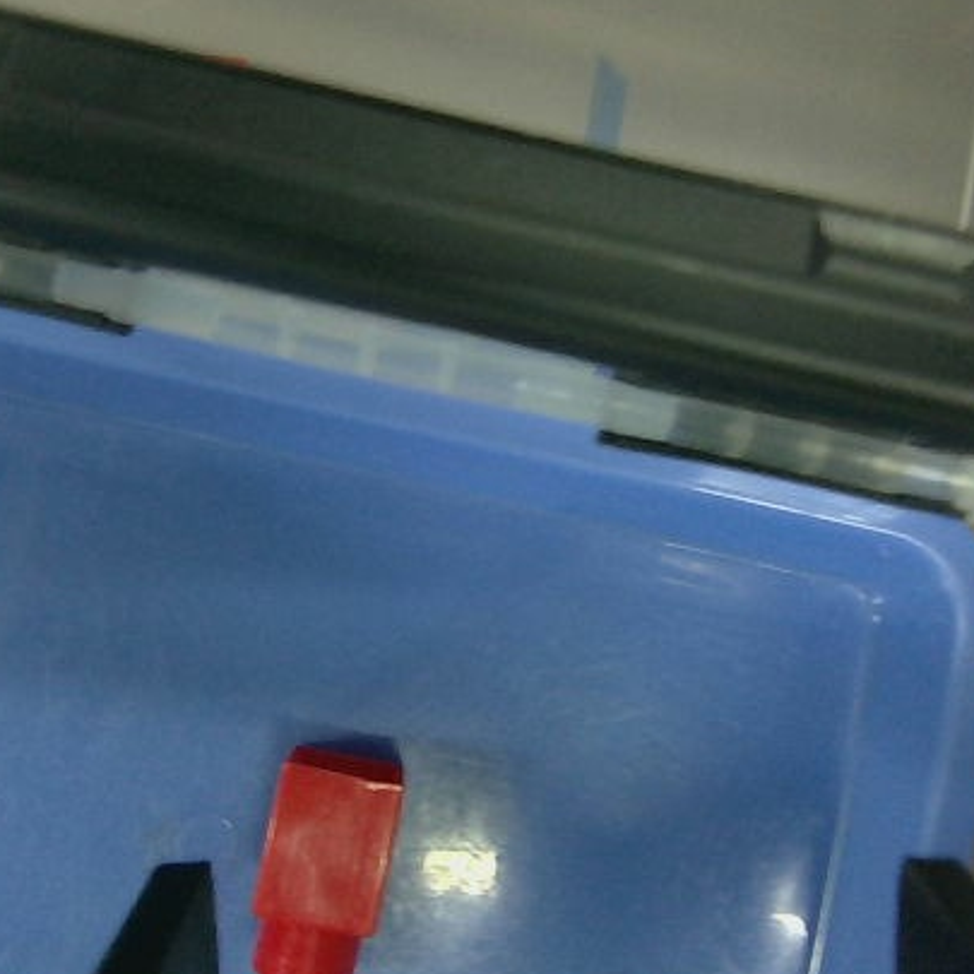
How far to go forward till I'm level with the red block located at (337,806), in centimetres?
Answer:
The red block located at (337,806) is 11.4 centimetres ahead.
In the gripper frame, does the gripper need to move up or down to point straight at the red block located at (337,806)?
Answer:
To aim directly at the red block located at (337,806), the end effector must shift, in its own frame, down.
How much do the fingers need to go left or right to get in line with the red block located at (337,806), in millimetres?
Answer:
It comes to 47 millimetres left.
